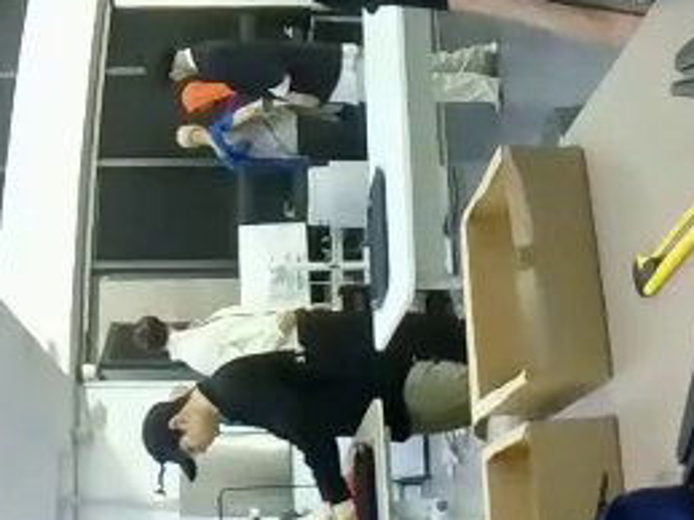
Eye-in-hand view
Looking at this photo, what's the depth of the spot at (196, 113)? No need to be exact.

218 in

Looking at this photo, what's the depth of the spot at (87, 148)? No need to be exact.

222 in

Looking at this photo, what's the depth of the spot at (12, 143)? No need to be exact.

215 in

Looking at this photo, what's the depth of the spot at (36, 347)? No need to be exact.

194 in

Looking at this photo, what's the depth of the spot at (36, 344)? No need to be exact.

194 in

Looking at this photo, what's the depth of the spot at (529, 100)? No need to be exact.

134 in

